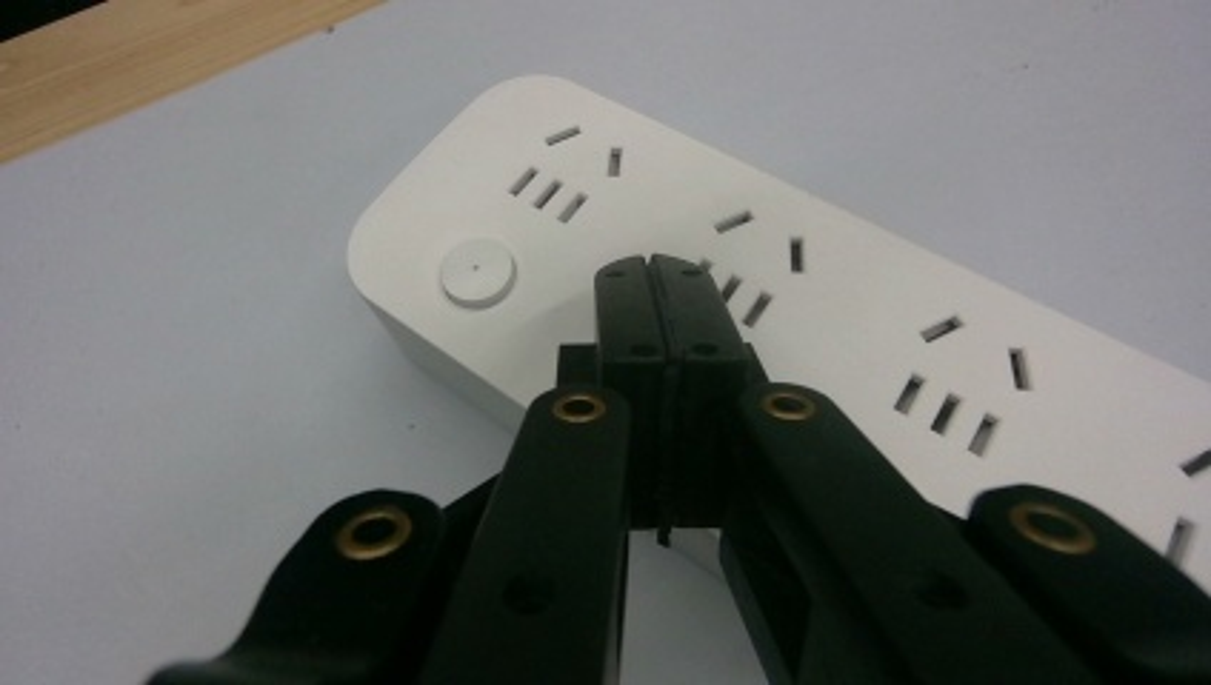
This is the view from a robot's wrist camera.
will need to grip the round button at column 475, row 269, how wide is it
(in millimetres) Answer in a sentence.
From the image, the width of the round button at column 475, row 269 is estimated at 14 millimetres.
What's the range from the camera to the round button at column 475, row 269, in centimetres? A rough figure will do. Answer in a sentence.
From where the picture was taken, the round button at column 475, row 269 is about 12 centimetres away.
